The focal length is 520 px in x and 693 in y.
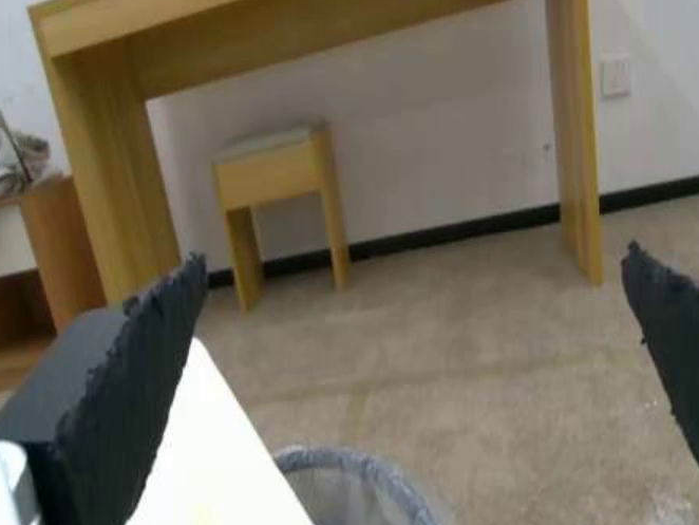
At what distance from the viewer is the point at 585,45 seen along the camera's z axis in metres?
1.152

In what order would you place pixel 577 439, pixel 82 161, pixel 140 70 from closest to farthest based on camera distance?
pixel 577 439 < pixel 82 161 < pixel 140 70

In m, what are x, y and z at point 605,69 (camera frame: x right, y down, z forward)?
(0.797, -0.450, 1.565)

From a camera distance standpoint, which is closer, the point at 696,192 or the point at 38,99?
the point at 696,192

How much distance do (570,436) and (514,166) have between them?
97.3 centimetres

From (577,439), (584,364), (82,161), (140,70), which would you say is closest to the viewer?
(577,439)

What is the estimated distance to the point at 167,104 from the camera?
1.862 metres

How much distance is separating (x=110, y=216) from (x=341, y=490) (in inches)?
57.51

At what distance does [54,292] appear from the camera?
1535mm

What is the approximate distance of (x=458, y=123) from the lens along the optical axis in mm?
1694

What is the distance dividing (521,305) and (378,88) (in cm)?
76.6

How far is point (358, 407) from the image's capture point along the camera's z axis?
3.537 feet

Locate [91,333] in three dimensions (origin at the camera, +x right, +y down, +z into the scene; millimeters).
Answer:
(-44, 9, 91)

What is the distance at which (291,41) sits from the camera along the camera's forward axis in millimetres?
1657

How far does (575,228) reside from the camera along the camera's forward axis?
4.541ft

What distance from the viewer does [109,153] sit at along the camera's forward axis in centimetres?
157.6

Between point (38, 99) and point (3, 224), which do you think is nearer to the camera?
point (3, 224)

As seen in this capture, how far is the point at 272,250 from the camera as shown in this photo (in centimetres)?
189.7

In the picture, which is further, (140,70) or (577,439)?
(140,70)

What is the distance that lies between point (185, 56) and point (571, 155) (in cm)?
122.6

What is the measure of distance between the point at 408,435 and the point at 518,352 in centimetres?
30.5

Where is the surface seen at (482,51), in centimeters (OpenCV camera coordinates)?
(42.6, -50.6, 163.8)

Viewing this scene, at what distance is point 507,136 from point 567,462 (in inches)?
41.11
